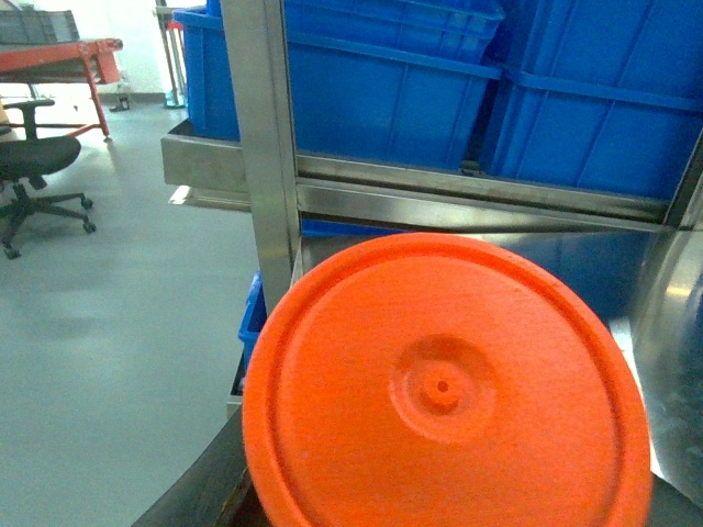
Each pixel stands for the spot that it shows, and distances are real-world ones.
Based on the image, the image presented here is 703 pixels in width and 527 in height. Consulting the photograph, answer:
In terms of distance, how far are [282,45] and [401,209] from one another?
10.25 inches

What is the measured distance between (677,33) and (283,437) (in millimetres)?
756

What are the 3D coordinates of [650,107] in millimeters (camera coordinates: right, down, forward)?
(420, -241, 630)

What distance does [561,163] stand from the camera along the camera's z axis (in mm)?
680

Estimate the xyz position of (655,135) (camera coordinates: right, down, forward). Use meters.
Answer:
(0.443, -0.208, 0.654)

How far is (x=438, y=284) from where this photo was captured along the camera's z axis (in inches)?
2.69

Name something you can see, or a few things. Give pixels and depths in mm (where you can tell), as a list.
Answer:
- round orange disc (446, 390): 68 mm
- office chair (38, 175)

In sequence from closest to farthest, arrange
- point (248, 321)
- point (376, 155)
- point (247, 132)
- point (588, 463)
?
point (588, 463) < point (247, 132) < point (376, 155) < point (248, 321)

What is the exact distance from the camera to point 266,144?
22.18 inches

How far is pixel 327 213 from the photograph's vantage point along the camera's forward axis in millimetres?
637

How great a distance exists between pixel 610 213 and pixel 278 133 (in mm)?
516

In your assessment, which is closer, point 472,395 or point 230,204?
point 472,395

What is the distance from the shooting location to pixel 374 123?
69.0cm

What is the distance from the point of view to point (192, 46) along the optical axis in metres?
0.61

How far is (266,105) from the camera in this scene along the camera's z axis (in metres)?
0.54

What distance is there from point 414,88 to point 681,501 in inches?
26.61

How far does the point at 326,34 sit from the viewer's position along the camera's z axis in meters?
0.62

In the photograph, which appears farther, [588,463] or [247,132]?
[247,132]
